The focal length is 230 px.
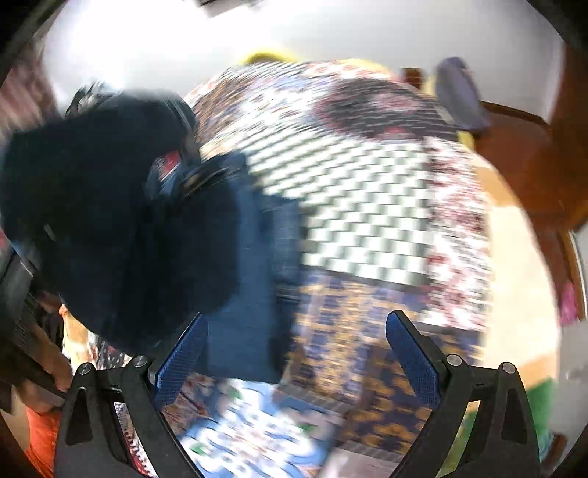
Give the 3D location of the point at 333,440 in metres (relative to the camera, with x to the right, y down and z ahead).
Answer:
(0.032, 0.169, 0.142)

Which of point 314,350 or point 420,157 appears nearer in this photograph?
point 314,350

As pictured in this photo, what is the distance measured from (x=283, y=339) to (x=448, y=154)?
0.306m

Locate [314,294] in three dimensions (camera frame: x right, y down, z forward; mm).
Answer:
(18, 47, 219)

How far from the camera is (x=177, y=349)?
7.4 centimetres

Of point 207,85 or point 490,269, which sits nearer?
point 490,269

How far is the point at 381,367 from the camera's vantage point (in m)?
0.168

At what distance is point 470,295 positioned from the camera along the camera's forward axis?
15.8 cm

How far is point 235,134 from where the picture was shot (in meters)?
0.333

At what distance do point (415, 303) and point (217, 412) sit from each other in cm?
21.9

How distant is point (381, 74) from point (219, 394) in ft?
2.178

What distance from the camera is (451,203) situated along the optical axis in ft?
0.661

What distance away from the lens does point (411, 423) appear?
0.129 m

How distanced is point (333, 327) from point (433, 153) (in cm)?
25.2

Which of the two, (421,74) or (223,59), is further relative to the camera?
(223,59)

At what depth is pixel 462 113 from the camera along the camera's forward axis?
79.0 cm

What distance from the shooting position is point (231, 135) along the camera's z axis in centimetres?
33.7

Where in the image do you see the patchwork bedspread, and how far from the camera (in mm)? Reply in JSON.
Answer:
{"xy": [368, 221], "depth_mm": 231}
